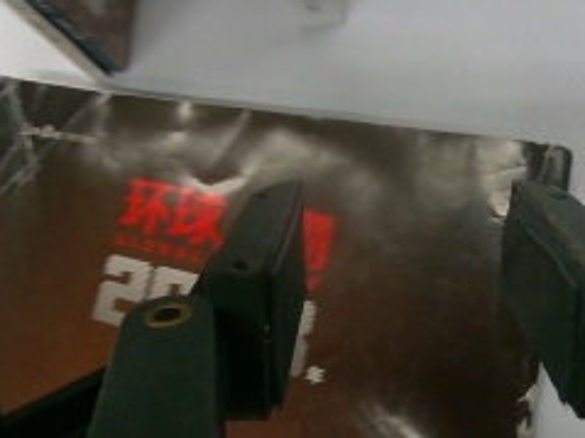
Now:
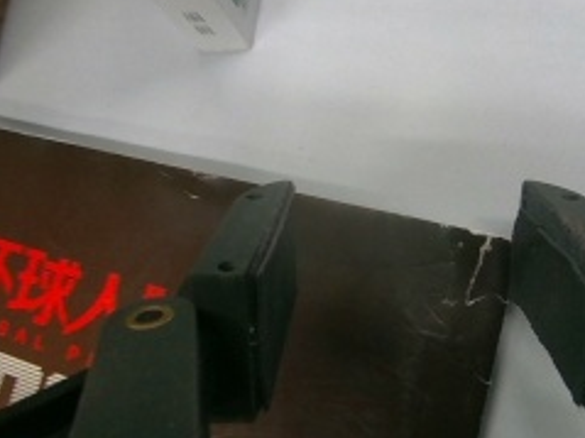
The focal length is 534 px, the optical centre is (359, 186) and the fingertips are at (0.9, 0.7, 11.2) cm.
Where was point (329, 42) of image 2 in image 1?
[408, 15]
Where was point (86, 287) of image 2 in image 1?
[231, 213]
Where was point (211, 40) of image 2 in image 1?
[316, 16]
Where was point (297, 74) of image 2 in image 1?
[384, 40]
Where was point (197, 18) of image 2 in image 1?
out of view
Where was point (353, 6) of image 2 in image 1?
out of view
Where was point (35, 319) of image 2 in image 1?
[191, 240]
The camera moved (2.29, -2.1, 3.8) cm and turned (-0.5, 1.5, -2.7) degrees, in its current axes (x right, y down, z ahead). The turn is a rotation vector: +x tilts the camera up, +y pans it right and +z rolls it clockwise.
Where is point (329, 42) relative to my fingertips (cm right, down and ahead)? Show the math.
Same point in image 1: (408, 15)
Lens distortion: small
Corrected for the turn = (408, 15) rotated by (0.5, -1.5, 2.7) degrees = (402, 12)
Parallax in x = 402 − 329 = 73 px
Pixels from centre = 402 − 359 = 43 px
Depth = (focal length × move right − pixels from centre × move ahead) / parallax = (534 × 2.29 − 43 × 3.8) / 73 = (1222.86 − 163.4) / 73 = 1059.46 / 73 = 14.5 cm
Right of the camera = (x − centre x) × depth / focal length = (329 − 359) × 14.5 / 534 = -0.8 cm
Down from the camera = (y − centre y) × depth / focal length = (42 − 186) × 14.5 / 534 = -3.9 cm
Offset = (right, down, depth) − fingertips = (-0.8, -3.9, 14.5) − (0.9, 0.7, 11.2) = (-1.7, -4.6, 3.3) cm
If I closed now, would that point be between the fingertips? no
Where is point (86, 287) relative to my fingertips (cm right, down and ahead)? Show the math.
Same point in image 1: (231, 213)
Lens distortion: small
Corrected for the turn = (231, 213) rotated by (0.5, -1.5, 2.7) degrees = (215, 202)
Parallax in x = 215 − 86 = 129 px
Pixels from centre = 215 − 359 = -144 px
Depth = (focal length × move right − pixels from centre × move ahead) / parallax = (534 × 2.29 − (-144) × 3.8) / 129 = (1222.86 − (-547.2)) / 129 = 1770.06 / 129 = 13.7 cm
Right of the camera = (x − centre x) × depth / focal length = (86 − 359) × 13.7 / 534 = -7.0 cm
Down from the camera = (y − centre y) × depth / focal length = (287 − 186) × 13.7 / 534 = 2.6 cm
Offset = (right, down, depth) − fingertips = (-7.0, 2.6, 13.7) − (0.9, 0.7, 11.2) = (-7.9, 1.9, 2.5) cm
If I closed now, would that point be between the fingertips? no
